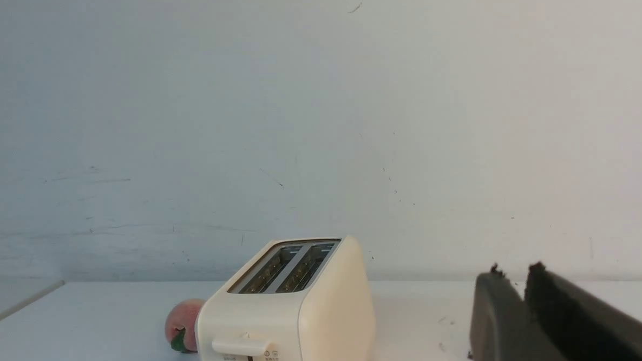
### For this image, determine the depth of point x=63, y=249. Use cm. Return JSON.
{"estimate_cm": 108.6}

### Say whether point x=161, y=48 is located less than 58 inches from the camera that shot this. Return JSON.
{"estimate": true}

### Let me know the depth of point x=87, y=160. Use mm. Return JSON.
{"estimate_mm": 981}

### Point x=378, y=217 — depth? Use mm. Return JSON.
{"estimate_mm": 836}

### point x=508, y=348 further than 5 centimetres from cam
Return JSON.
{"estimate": true}

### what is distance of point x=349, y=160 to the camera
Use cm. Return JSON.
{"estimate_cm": 81.6}

